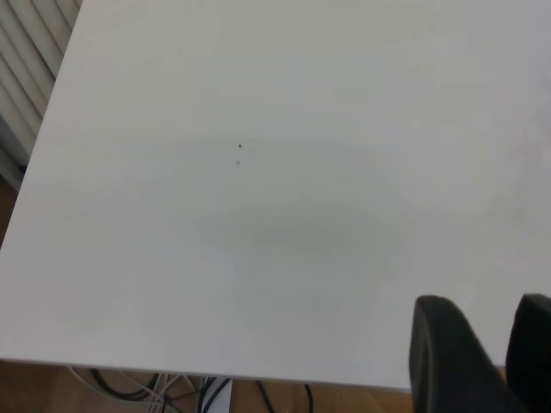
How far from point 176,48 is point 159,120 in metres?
0.104

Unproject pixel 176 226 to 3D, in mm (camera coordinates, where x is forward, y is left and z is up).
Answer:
(531, 106, -14)

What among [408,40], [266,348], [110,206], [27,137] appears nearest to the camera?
[266,348]

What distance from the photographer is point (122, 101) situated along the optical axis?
602 millimetres

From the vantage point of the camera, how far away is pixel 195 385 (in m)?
1.363

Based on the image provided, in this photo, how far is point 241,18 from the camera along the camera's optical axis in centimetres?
64.8

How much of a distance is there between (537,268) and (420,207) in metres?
0.119

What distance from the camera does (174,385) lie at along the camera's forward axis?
1379mm

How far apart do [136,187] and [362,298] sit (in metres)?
0.259

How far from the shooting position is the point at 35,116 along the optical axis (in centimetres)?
126.1

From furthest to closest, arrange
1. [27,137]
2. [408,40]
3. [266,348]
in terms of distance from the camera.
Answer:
1. [27,137]
2. [408,40]
3. [266,348]

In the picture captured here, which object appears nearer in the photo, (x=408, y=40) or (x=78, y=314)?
(x=78, y=314)

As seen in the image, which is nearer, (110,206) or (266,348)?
(266,348)

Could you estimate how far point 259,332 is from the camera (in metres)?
0.482

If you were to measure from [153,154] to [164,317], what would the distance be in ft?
0.592

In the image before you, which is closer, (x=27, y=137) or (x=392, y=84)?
(x=392, y=84)

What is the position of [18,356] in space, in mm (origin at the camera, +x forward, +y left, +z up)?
(482, 238, -131)

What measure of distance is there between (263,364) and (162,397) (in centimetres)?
100.6

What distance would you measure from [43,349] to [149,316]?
98 millimetres

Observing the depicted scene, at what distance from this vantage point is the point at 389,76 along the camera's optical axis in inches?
23.70

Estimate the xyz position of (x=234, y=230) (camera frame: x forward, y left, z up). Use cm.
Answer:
(52.7, 4.7, -1.8)

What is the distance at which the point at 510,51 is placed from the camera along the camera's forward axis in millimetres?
610

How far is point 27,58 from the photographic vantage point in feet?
3.724
